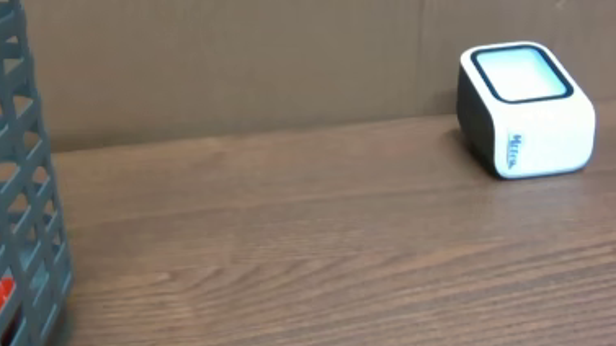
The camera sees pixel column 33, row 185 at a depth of 28.2 centimetres.
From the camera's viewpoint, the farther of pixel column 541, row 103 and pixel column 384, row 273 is pixel column 541, row 103.
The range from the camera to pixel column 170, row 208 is 48.5 centimetres.
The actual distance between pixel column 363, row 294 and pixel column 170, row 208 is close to 21.1 centimetres.
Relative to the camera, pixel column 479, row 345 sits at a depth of 32.1 centimetres.
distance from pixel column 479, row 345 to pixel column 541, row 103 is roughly 25.0 centimetres
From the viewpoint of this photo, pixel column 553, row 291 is 36.0 centimetres away.
